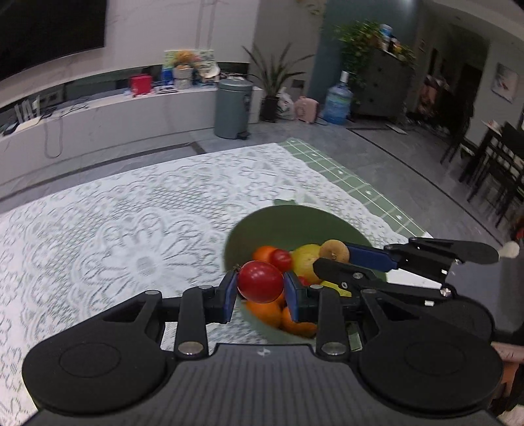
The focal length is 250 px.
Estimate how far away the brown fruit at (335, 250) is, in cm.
20.8
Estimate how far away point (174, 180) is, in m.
0.484
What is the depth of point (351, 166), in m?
1.639
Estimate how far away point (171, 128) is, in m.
1.573
